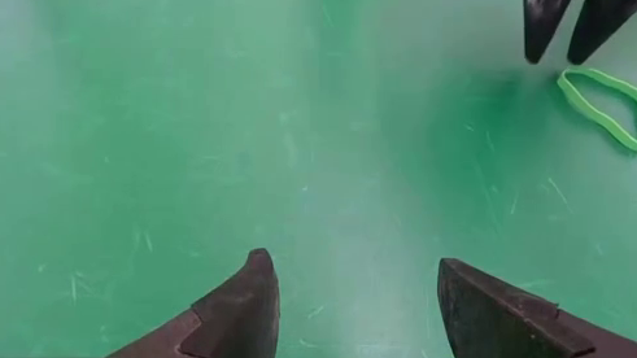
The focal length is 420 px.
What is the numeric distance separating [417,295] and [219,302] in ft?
0.461

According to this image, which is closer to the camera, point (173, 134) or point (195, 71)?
point (173, 134)

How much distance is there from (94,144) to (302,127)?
0.110 meters

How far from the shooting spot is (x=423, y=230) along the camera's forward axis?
21.3 centimetres

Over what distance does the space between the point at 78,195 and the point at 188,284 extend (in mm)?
72

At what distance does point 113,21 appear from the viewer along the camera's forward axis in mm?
263

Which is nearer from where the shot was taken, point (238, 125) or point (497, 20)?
point (238, 125)

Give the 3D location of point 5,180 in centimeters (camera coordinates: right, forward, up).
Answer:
(-15.2, 20.5, -0.1)

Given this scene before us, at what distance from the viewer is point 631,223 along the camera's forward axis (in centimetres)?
22.8

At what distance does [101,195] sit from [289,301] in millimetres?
106

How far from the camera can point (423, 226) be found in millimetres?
214

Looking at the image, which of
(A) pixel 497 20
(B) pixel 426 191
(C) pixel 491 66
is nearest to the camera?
(B) pixel 426 191

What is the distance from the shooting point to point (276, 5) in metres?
0.284

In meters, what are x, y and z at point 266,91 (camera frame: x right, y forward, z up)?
(-0.030, 0.248, 0.051)

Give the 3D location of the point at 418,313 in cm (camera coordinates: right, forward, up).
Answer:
(4.6, 19.2, -6.2)

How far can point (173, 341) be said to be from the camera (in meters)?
0.061

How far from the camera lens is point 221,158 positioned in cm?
22.3

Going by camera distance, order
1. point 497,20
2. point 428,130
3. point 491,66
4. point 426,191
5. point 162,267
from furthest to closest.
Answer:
point 497,20 > point 491,66 > point 428,130 > point 426,191 > point 162,267

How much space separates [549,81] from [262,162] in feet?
0.641

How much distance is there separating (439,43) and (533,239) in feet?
0.464

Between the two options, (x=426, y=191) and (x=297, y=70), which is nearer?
(x=426, y=191)

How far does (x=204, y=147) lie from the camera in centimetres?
22.6

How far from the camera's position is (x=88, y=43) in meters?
0.253
